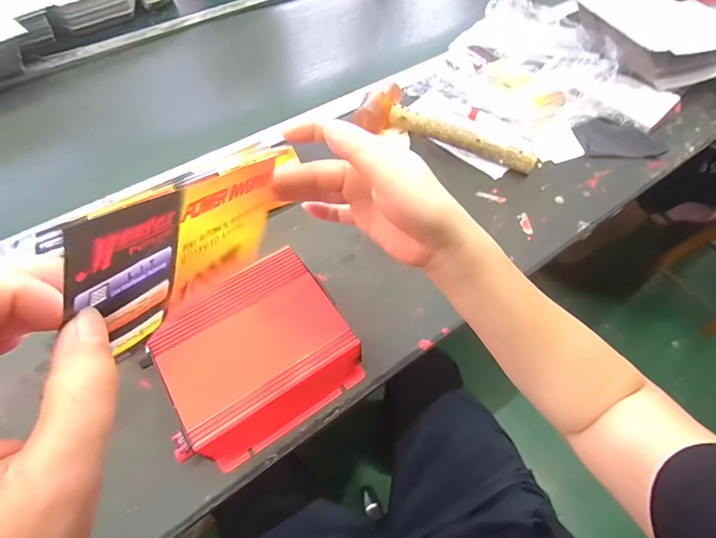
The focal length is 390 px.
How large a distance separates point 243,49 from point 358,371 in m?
0.983

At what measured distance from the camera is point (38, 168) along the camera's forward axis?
88.4 cm

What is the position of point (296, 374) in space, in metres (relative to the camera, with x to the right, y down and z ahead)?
(-0.059, 0.102, 0.377)

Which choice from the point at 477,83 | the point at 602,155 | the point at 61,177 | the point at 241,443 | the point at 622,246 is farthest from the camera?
the point at 622,246

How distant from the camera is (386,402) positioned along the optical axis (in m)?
0.779

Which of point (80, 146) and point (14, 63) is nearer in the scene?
point (14, 63)

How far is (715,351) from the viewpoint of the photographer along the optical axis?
4.026 ft

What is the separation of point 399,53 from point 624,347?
1.201 m

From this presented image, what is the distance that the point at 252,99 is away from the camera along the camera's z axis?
1.146 meters

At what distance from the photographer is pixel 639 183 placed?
57.3cm

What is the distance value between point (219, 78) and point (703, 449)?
3.930 feet

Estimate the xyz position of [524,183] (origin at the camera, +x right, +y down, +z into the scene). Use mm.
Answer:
(248, -127, 580)

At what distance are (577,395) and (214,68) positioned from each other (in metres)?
1.126

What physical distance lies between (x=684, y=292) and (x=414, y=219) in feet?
4.556

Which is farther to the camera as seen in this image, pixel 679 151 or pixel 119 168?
pixel 119 168

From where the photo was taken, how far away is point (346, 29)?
3.430 feet

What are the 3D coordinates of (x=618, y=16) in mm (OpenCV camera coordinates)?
(553, -535, 830)

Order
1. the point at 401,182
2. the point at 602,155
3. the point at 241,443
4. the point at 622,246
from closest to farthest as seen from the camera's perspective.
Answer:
the point at 401,182 → the point at 241,443 → the point at 602,155 → the point at 622,246

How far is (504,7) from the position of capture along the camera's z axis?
734 mm

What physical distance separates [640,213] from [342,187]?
3.607ft

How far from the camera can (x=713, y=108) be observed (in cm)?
71.9

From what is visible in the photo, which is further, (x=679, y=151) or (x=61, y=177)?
(x=61, y=177)

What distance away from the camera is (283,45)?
3.514ft
